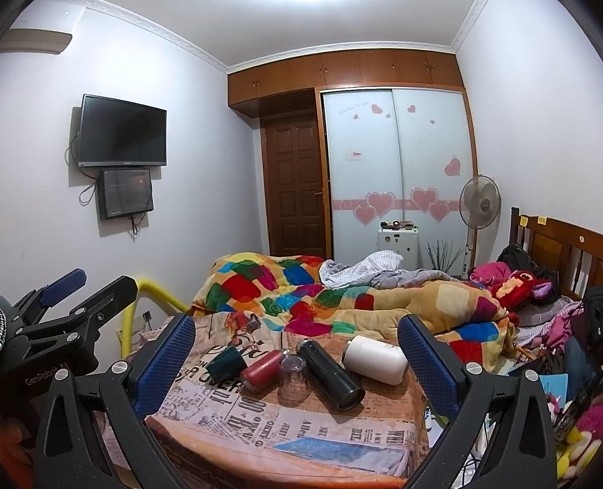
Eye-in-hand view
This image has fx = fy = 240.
Question: the depth at the point at x=393, y=158? (Unit: feet) Leave out the unit.
Answer: 6.8

Question: For this image, determine the depth of the point at x=198, y=442. (Unit: feet) Leave out the unit.
Answer: 1.0

Question: Which is closer to the camera if you compare the point at x=487, y=231 and the point at x=235, y=215?
Answer: point at x=487, y=231

Question: Find the real distance, not the image one, between the point at x=145, y=282 and the point at x=198, y=442. (Unit: feet) Leave out the unit.
Answer: 4.3

Question: camera to the point at x=135, y=157 distance pls
(Unit: feet) Leave out the unit.
Answer: 3.9

Question: How far does the camera sit from the point at x=145, y=282? (Unit: feet) Leave out the unit.
Answer: 4.3

